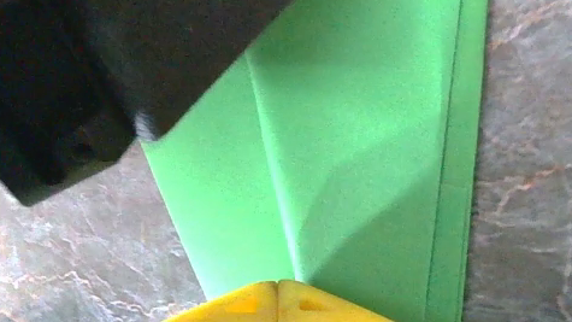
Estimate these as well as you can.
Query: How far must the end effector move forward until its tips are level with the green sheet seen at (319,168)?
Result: 1.1 cm
